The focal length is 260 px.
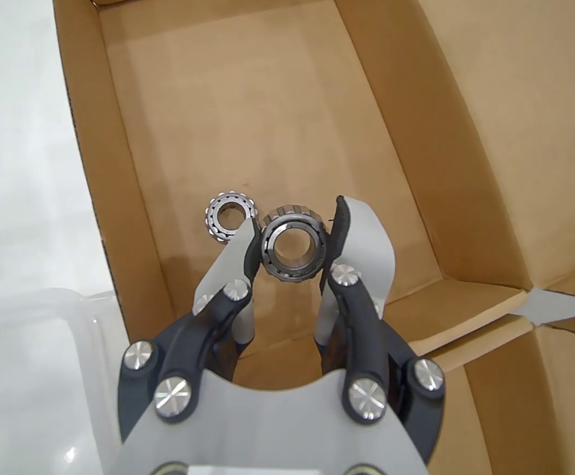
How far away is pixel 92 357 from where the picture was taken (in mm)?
174

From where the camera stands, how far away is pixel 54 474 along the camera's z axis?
166mm

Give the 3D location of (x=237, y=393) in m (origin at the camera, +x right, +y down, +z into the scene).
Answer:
(-0.012, 0.037, 0.062)

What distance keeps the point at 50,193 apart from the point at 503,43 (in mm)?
318

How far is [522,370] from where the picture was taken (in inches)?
5.96

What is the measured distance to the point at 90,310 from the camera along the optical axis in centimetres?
17.5

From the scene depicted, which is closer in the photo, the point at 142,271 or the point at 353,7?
the point at 142,271

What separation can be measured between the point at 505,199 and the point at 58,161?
0.977ft

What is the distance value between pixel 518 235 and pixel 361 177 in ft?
0.339

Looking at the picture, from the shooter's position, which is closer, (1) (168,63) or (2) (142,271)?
(2) (142,271)

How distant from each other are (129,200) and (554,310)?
0.251m

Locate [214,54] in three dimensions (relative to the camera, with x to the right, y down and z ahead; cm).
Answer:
(-5.8, -14.4, 19.0)

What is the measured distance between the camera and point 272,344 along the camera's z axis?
18.6 cm

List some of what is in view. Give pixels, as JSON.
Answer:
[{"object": "steel roller bearing", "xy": [295, 251]}]

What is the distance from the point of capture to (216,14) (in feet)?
0.629

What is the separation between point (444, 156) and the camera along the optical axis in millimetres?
164

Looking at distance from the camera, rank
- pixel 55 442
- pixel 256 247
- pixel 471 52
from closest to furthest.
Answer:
pixel 256 247 → pixel 471 52 → pixel 55 442

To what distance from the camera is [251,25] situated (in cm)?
19.4
